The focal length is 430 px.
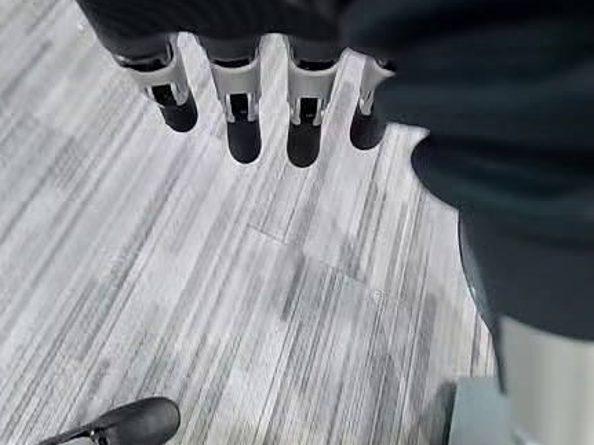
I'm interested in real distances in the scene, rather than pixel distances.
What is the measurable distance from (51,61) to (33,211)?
0.743 ft

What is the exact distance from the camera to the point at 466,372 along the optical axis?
81.4 cm

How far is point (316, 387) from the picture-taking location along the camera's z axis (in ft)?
2.169

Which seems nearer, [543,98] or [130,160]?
[543,98]

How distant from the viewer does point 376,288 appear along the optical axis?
77.2 centimetres

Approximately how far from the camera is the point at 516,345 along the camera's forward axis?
7.1cm

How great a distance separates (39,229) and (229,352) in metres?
0.299

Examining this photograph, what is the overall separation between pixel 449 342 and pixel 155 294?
54.5cm

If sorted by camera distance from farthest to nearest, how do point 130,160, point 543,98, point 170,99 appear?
point 130,160
point 170,99
point 543,98

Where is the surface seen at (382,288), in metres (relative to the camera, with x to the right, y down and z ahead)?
(0.152, 0.118, 0.778)

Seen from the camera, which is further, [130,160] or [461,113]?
[130,160]

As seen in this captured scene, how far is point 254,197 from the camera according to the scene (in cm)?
70.1

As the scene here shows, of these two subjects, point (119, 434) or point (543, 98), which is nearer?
point (543, 98)

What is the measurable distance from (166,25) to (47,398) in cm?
55.2

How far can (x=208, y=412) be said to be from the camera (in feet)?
1.898

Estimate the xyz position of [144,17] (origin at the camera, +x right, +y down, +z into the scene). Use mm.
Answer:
(-26, -35, 71)

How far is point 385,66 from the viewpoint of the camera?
70mm

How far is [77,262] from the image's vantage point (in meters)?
0.547

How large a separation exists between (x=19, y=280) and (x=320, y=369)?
1.418 feet

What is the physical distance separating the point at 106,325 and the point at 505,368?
55.3 centimetres

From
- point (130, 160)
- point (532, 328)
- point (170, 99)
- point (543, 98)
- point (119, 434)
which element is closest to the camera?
point (543, 98)

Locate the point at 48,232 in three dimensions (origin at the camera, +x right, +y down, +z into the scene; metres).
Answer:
(-0.317, 0.012, 0.541)

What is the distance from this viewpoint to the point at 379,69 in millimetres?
82
